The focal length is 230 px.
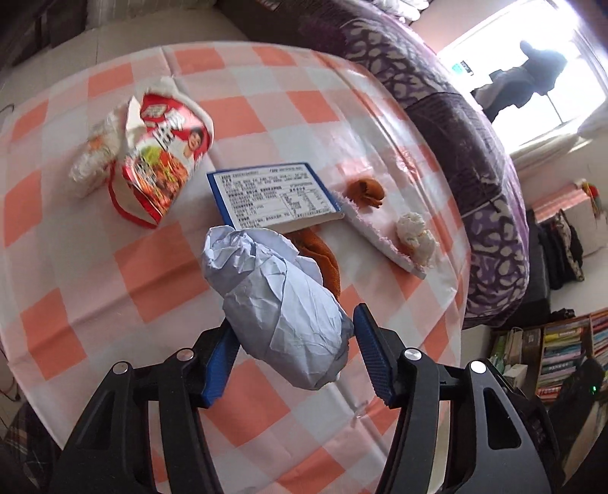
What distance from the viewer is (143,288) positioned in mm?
131

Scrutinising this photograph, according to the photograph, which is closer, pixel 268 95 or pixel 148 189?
pixel 148 189

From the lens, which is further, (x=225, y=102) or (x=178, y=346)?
(x=225, y=102)

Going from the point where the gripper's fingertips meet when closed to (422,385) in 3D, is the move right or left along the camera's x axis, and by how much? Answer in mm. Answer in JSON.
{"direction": "right", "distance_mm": 39}

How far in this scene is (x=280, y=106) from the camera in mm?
226

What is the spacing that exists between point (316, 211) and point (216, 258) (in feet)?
0.30

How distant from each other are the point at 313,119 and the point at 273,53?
0.472 ft

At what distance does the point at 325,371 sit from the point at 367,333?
0.96 inches

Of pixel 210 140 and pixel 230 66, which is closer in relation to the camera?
pixel 210 140

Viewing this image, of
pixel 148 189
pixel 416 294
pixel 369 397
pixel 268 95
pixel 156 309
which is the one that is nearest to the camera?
pixel 148 189

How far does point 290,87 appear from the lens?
240mm

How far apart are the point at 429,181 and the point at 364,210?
0.18 meters

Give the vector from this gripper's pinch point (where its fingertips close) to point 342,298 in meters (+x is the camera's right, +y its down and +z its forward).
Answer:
(0.038, 0.007, 0.072)

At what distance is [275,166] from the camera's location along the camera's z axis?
0.18 metres

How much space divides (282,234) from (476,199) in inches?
17.65

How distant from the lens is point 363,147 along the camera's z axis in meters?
0.27

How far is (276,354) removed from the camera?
8.8 centimetres

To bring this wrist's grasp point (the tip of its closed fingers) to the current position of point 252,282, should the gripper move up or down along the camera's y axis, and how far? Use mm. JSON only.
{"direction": "up", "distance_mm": 22}

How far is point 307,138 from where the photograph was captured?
23.0 cm

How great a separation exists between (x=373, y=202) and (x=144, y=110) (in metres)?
0.23

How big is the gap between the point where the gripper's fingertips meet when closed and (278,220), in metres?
0.06

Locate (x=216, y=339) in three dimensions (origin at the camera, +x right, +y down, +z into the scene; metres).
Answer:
(-0.034, 0.036, 0.087)

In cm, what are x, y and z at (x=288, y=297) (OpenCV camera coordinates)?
(-0.4, 1.8, 9.4)

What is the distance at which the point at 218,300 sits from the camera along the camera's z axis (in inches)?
6.09

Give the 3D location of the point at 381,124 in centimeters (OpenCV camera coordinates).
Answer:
(12.2, -18.8, 29.5)

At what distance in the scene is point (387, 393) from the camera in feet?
0.22

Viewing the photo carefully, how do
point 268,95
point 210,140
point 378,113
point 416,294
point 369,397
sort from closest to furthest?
point 210,140
point 369,397
point 268,95
point 416,294
point 378,113
